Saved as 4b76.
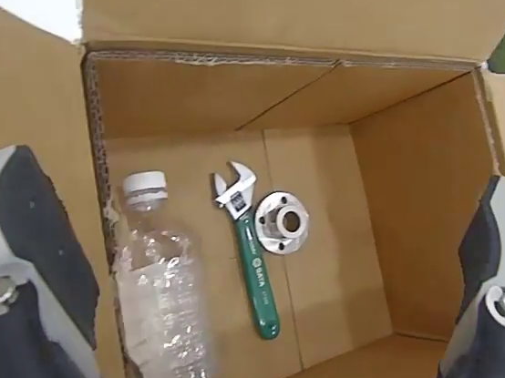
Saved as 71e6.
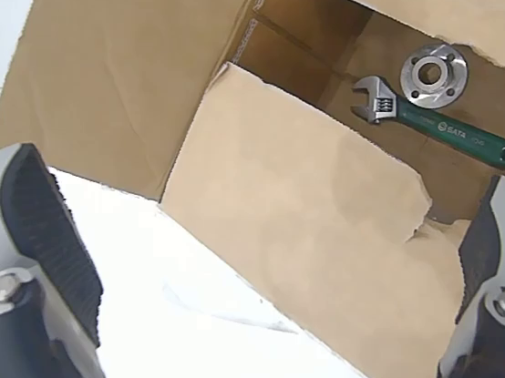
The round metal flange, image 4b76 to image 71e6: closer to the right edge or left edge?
right edge
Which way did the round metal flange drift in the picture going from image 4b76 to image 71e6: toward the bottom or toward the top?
toward the top
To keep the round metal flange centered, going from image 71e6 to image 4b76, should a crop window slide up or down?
down
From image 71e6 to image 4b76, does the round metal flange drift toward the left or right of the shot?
left
